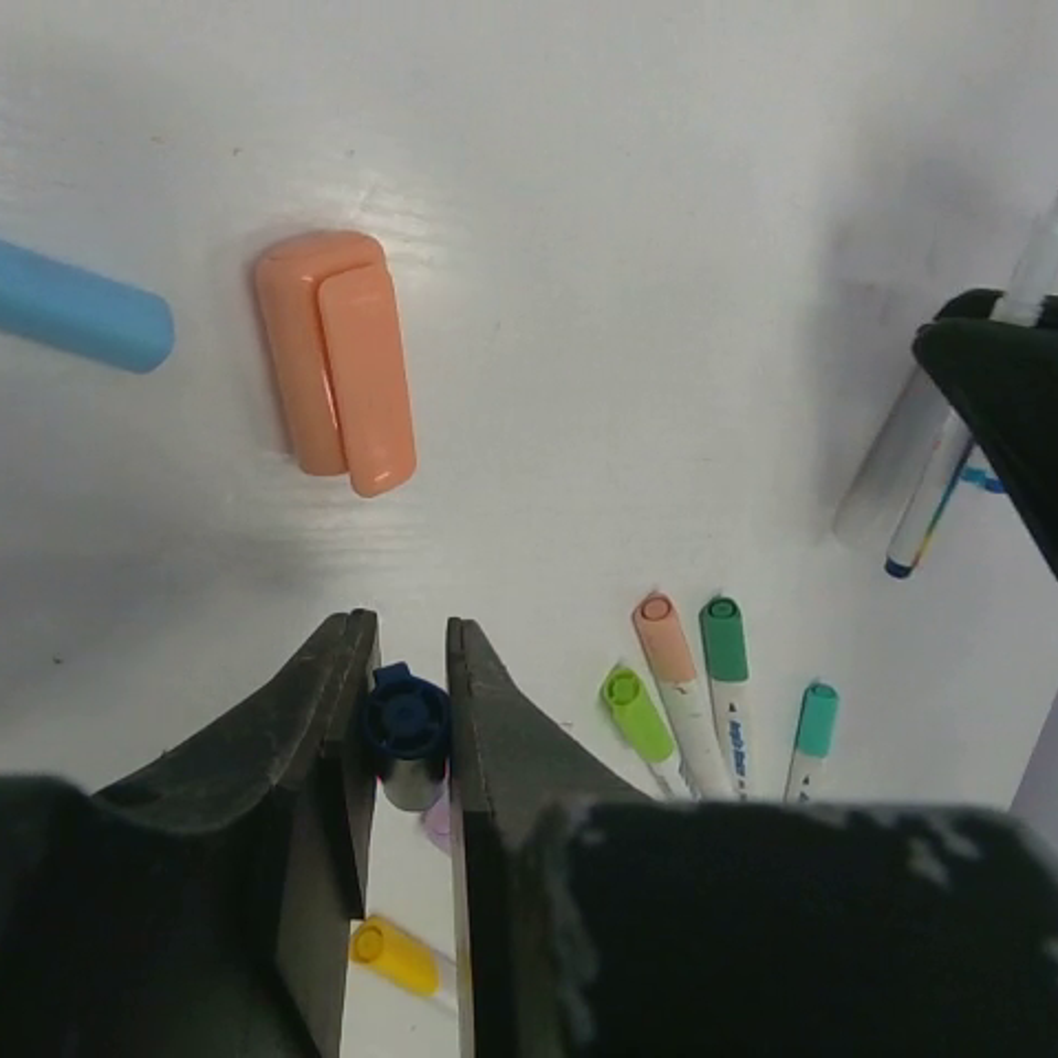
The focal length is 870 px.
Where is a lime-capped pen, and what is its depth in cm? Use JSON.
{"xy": [629, 704], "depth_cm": 25.3}
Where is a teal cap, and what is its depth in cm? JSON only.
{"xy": [721, 618], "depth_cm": 27.6}
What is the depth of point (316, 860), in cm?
8.1
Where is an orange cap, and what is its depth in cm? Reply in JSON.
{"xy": [657, 618], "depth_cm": 25.2}
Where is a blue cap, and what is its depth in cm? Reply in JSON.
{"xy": [1, 285], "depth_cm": 11.7}
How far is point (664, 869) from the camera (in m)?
0.032
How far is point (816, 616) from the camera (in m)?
0.335
